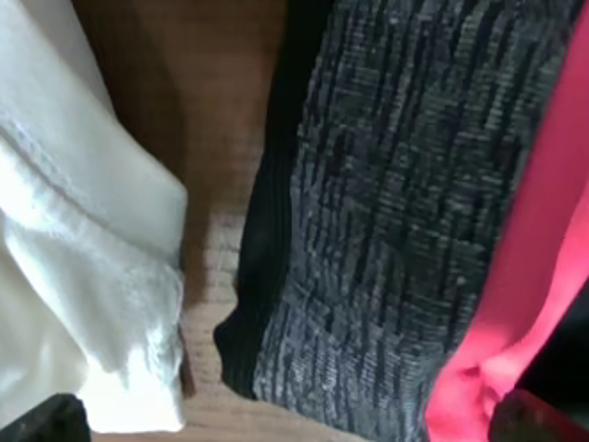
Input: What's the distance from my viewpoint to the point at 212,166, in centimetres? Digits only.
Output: 12.4
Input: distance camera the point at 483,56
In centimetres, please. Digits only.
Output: 8.3
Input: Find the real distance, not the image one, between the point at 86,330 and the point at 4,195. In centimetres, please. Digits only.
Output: 2.7
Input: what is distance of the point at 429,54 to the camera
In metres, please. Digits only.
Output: 0.085
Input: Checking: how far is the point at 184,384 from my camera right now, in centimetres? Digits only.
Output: 14.9
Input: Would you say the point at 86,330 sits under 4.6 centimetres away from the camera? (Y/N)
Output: N
